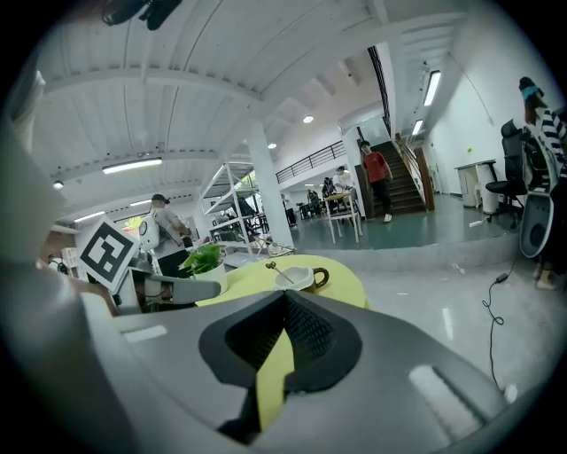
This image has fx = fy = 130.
The camera sees point (234,173) at a depth of 2.2 meters.
Point (218,187) appears at a camera distance of 2.6 meters.
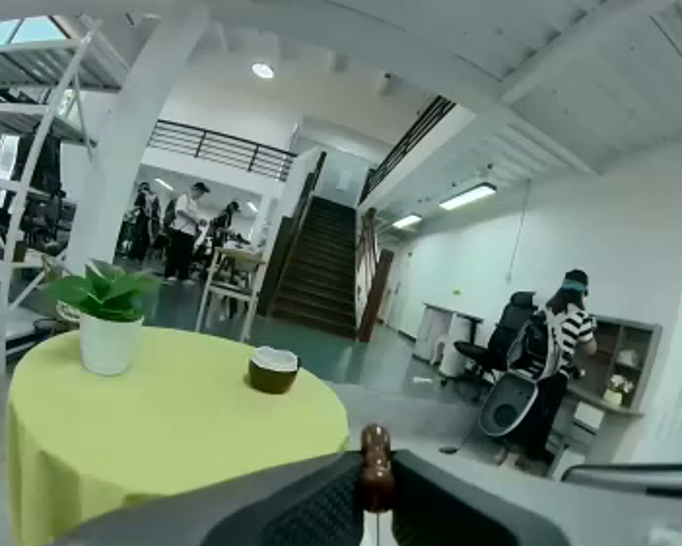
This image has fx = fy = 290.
The camera sees point (339,152) at a depth of 6.3 meters.
Point (294,105) appears at a camera distance of 6.1 meters.
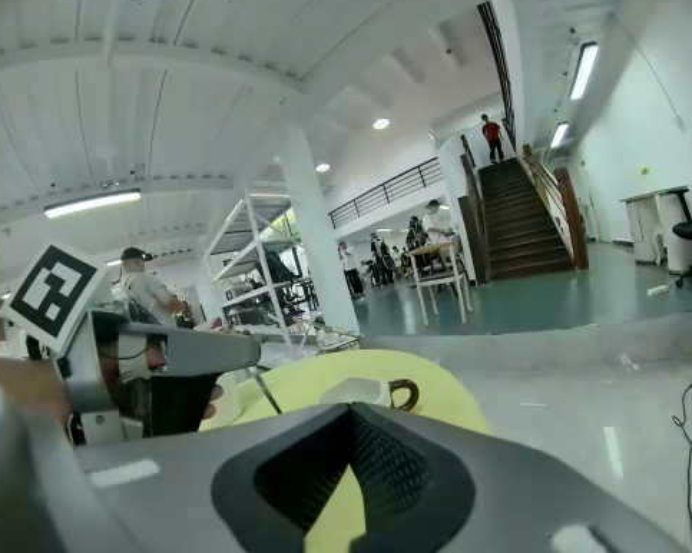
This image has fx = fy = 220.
The camera sees point (506,275) at a depth of 2.5 meters.
Point (340,297) appears at a camera distance of 2.1 meters.
